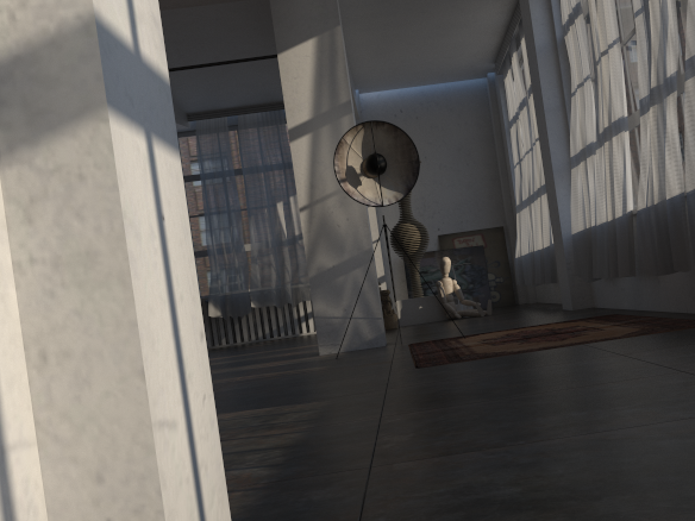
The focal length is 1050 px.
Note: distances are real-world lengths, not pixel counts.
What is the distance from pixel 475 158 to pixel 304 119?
920 centimetres

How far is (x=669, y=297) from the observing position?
312 inches

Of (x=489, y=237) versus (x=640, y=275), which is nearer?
(x=640, y=275)

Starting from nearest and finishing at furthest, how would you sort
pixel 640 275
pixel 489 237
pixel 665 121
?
pixel 665 121 → pixel 640 275 → pixel 489 237

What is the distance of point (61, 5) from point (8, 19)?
0.06m

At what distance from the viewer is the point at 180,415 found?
145 cm

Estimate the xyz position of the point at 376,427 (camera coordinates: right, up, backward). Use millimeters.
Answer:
(96, -547, -3450)

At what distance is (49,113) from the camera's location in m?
1.31

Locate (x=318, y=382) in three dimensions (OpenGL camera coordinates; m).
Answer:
(-0.16, -0.69, -6.00)

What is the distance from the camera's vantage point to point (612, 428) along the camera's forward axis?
2.64 meters

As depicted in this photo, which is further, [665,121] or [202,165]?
[202,165]

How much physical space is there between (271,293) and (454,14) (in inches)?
230

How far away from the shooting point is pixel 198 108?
58.8 ft

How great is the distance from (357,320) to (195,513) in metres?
7.94

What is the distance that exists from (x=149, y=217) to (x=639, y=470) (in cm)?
115

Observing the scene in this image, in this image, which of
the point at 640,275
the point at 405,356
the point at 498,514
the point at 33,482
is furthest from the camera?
the point at 640,275

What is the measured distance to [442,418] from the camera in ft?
11.3

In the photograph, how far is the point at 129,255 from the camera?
51.3 inches

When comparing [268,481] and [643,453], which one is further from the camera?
[268,481]

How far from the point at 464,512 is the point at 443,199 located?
16485mm

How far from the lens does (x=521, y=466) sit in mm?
2304

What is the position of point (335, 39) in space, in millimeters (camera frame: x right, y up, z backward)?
(-104, 1958, -9479)

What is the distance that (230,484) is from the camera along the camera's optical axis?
8.95 ft
